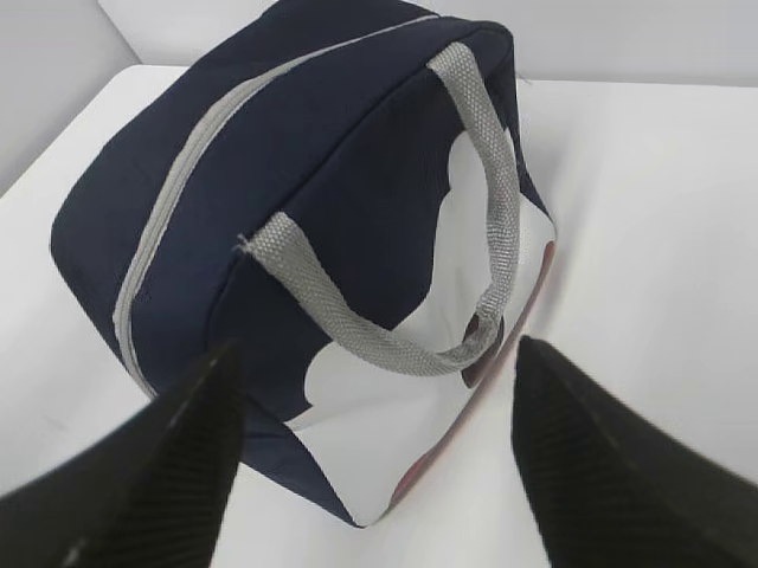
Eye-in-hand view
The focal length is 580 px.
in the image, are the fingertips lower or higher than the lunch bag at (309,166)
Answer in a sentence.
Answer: The fingertips are lower in the image.
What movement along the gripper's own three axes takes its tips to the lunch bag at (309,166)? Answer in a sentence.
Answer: That's 22 mm to the left, 17 mm up and 112 mm forward.
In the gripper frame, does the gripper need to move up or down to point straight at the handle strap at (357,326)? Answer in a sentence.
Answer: For pointing at the handle strap at (357,326), the required vertical shift in the gripper's own frame is down.
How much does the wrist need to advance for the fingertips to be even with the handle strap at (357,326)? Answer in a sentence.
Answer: I'd say 109 mm.
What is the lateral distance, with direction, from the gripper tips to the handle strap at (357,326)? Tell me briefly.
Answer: 6 mm to the left.
